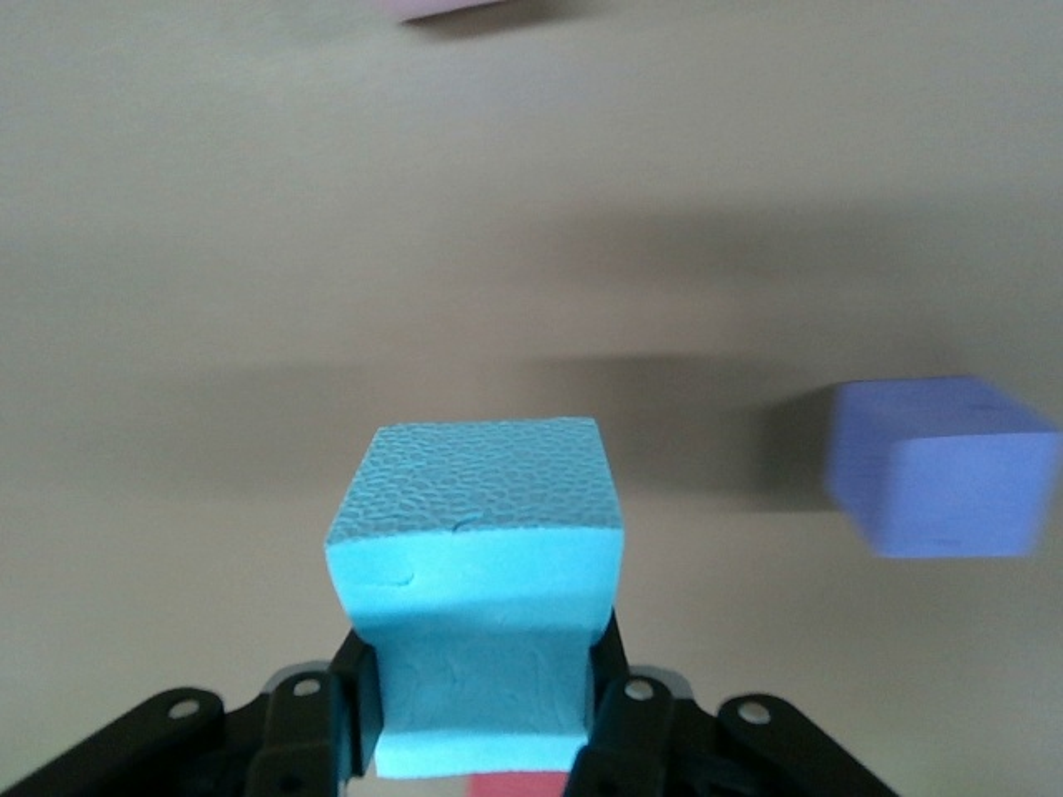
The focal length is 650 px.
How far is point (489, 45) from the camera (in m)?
0.257
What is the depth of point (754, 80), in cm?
25.4
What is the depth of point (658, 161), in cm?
26.8
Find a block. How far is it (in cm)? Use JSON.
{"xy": [942, 465], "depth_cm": 25.5}
